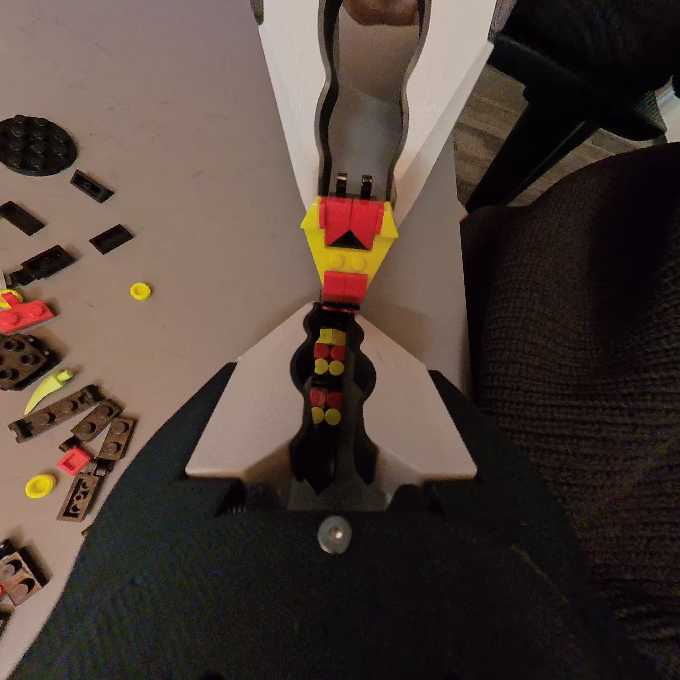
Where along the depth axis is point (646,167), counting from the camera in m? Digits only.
0.169
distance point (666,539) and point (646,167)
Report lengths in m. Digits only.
0.196
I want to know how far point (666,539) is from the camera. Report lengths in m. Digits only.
0.116
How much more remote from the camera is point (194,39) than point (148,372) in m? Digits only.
0.055
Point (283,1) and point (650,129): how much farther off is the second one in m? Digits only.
0.151
